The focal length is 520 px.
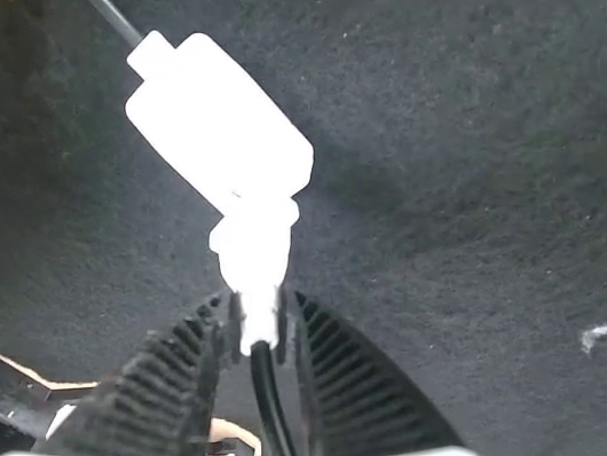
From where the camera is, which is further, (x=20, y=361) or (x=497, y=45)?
(x=20, y=361)

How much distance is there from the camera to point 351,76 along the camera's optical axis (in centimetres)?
14.4

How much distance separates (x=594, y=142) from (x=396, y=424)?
0.348 ft

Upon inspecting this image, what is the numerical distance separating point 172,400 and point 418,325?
124 millimetres

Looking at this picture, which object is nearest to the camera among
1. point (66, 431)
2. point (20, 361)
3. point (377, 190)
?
point (66, 431)

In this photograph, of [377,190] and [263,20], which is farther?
[377,190]

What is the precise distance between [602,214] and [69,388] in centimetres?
23.7

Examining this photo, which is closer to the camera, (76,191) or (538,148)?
(538,148)

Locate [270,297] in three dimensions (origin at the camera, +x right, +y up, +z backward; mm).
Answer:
(-8, -18, -131)

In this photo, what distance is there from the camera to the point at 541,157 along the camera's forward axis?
0.502ft

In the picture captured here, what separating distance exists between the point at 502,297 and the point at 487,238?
0.086ft

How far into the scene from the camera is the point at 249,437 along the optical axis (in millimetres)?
254

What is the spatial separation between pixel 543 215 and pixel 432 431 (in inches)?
3.99

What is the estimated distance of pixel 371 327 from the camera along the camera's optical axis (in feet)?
0.654

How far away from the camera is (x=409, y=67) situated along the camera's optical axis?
0.142 metres

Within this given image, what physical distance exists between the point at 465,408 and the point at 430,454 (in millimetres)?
155

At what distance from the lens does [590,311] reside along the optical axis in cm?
18.4

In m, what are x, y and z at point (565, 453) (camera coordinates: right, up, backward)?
(0.115, -0.099, -0.233)

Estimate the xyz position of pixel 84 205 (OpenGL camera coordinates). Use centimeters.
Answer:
(-7.7, 0.8, -18.0)

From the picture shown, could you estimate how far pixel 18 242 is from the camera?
0.632 ft

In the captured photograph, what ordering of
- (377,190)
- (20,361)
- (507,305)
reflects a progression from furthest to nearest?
(20,361), (507,305), (377,190)

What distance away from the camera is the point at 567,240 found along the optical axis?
0.168 meters

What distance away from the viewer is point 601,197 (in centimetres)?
15.9
